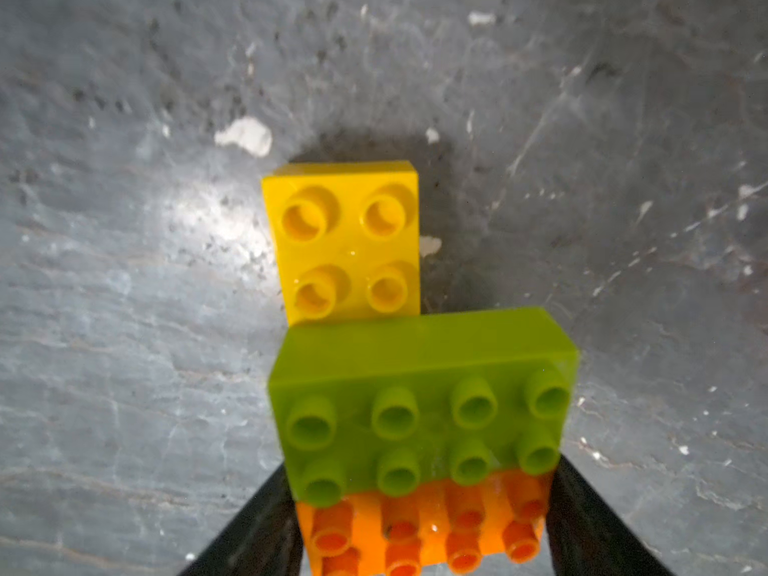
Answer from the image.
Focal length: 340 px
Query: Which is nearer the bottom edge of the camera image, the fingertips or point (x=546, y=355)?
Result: The fingertips are nearer the bottom of the camera image than point (x=546, y=355).
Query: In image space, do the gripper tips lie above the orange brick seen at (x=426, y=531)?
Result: Yes.
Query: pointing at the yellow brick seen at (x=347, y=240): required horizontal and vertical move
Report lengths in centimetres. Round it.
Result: I'd say 2cm to the left and 6cm up.
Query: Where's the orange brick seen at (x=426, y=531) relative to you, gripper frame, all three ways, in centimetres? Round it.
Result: Shift 0cm to the left, 1cm down and 1cm back.
